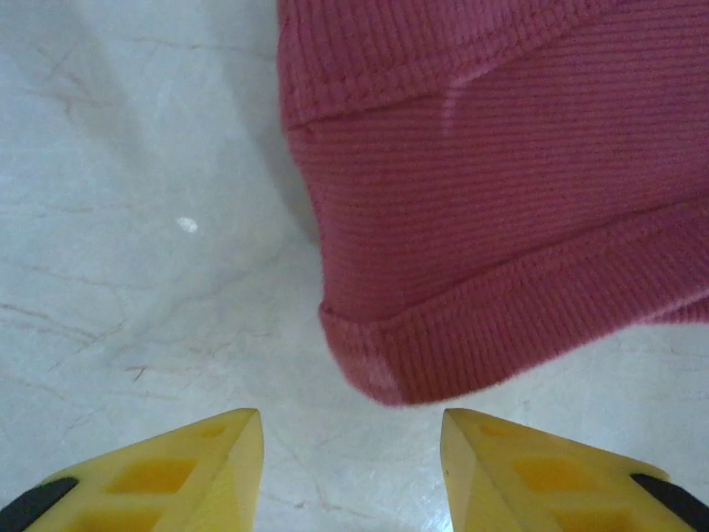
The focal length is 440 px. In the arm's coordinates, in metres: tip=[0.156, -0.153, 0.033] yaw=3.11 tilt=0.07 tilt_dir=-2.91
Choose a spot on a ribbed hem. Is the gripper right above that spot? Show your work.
Ribbed hem: pixel (636, 270)
Where the gripper would land: (345, 371)
Offset right in the image ≈ 0.059 m
Offset up in the image ≈ 0.033 m
Image right, in the arm's axes = (cos(yaw), sin(yaw)) = (cos(3.11), sin(3.11)) = (-1.000, 0.032)
Image up, in the arm's axes = (-sin(yaw), cos(yaw)) = (-0.032, -1.000)
Move = offset right × image right + offset up × image up = 0.059 × (-1.000, 0.032) + 0.033 × (-0.032, -1.000) = (-0.060, -0.031) m
Goal = tip + move = (0.156, -0.153) + (-0.060, -0.031) = (0.096, -0.184) m
Length of the move = √((-0.060)² + (-0.031)²) = 0.068 m
Lined up (within 0.02 m)? 0.068 ≥ 0.02, so no
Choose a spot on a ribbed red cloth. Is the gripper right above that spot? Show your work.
Ribbed red cloth: pixel (501, 155)
Where the gripper would land: (345, 371)
Offset right in the image ≈ 0.029 m
Offset up in the image ≈ 0.056 m
Image right, in the arm's axes = (cos(yaw), sin(yaw)) = (cos(3.11), sin(3.11)) = (-1.000, 0.032)
Image up, in the arm's axes = (-sin(yaw), cos(yaw)) = (-0.032, -1.000)
Move = offset right × image right + offset up × image up = 0.029 × (-1.000, 0.032) + 0.056 × (-0.032, -1.000) = (-0.031, -0.055) m
Goal = tip + move = (0.156, -0.153) + (-0.031, -0.055) = (0.125, -0.208) m
Length of the move = √((-0.031)² + (-0.055)²) = 0.063 m
Lined up (within 0.02 m)? 0.063 ≥ 0.02, so no
